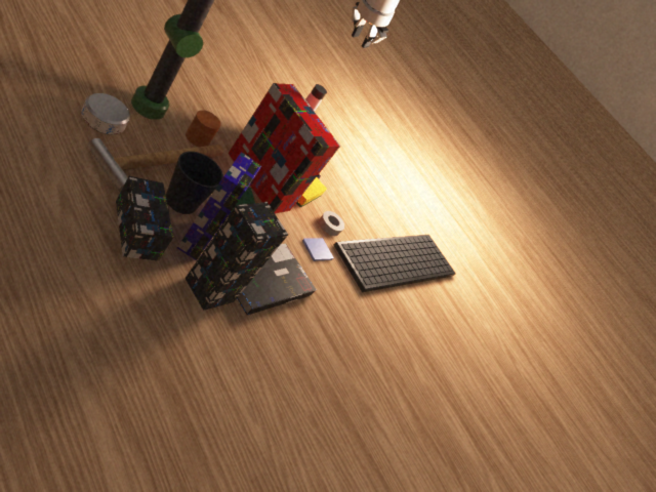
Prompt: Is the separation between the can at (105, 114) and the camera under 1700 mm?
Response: Yep.

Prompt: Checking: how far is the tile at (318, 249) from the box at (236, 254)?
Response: 370 mm.

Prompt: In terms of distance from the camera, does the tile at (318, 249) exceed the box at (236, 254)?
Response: Yep.

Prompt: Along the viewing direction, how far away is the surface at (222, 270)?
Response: 973 mm.

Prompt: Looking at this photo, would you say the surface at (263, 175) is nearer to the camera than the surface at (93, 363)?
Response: Nope.

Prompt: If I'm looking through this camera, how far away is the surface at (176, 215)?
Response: 1129 mm.

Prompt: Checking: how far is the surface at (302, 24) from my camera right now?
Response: 2041 mm.

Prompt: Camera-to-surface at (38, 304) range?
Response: 861 mm.

